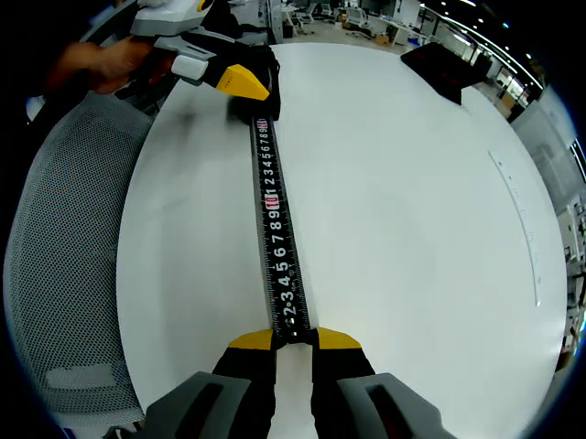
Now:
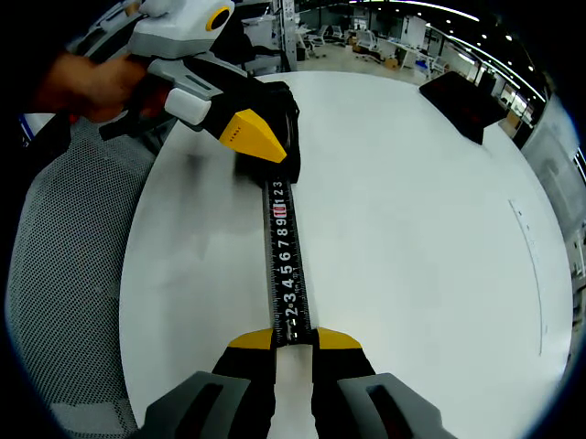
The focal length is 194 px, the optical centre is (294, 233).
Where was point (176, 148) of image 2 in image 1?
[172, 110]
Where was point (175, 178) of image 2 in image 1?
[172, 133]
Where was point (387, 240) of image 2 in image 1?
[360, 164]
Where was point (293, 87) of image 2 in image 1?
[277, 54]
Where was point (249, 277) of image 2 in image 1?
[236, 194]
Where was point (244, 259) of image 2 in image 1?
[232, 181]
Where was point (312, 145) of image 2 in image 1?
[293, 97]
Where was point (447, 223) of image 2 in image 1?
[420, 158]
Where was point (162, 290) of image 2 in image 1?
[157, 219]
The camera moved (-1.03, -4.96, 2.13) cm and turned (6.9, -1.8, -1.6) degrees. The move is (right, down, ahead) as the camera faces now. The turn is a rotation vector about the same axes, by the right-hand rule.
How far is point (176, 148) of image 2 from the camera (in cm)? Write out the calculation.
Same point in image 1: (172, 110)
Lens distortion: too large to triangulate
Estimated depth: about 23.4 cm
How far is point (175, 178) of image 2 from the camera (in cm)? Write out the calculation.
Same point in image 1: (172, 133)
Lens distortion: too large to triangulate
Estimated depth: about 20.4 cm
